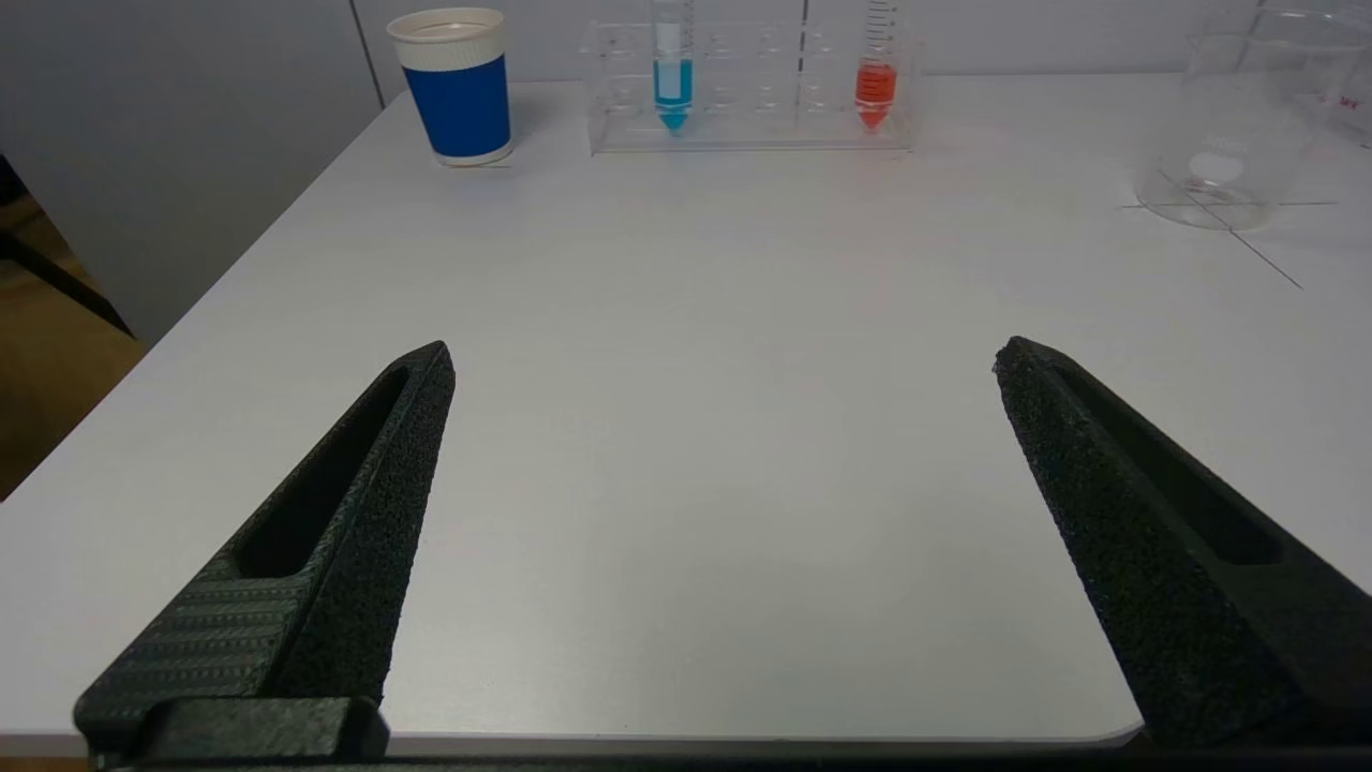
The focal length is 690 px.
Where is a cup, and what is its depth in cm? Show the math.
Location: (450, 39)
Edge pixels: (411, 90), (506, 84)
Size in the image = sqrt((506 - 411)^2 + (90 - 84)^2) = 95 px
True size ≈ 6.5 cm
Depth = focal length * true size / size in the image = 690 * 6.5 / 95 = 47.2 cm
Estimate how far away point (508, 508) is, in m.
0.273
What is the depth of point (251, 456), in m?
0.301
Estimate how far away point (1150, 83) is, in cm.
61.6
